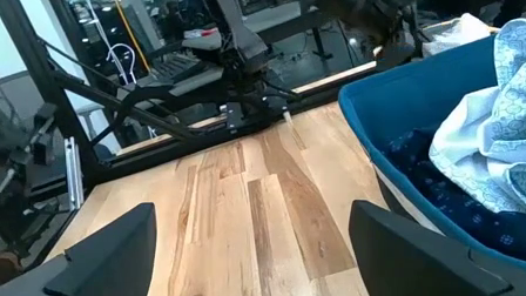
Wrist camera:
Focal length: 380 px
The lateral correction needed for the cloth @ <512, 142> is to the right.
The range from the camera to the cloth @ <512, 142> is 0.224 metres.
